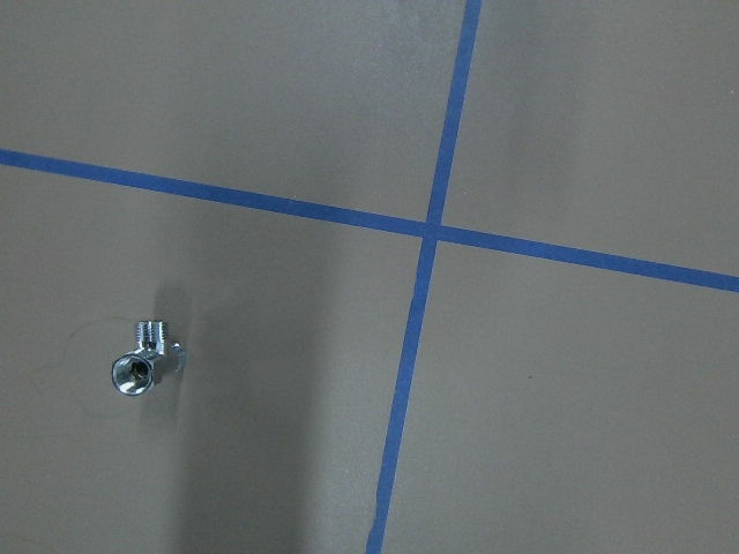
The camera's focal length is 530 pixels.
Question: distance camera the spot at pixel column 157, row 180
(Unit: inches)
Answer: 14.0

Question: What's the z-distance of the spot at pixel column 567, row 54 from the camera? (Unit: inches)
Answer: 13.7

Question: What is the distance between the camera and the spot at pixel column 215, row 289? (Unit: inches)
Answer: 14.0

Question: Looking at this photo, what's the depth of the spot at pixel column 90, row 536? (Unit: inches)
Answer: 14.3

Question: Quick one: depth of the spot at pixel column 618, row 435? (Unit: inches)
Answer: 14.0

Question: what is distance of the spot at pixel column 693, row 282 to the camera
(Unit: inches)
Answer: 13.8

Question: Tell me the distance between the spot at pixel column 567, row 54 and the spot at pixel column 707, row 302. (Unit: inches)
Answer: 7.4

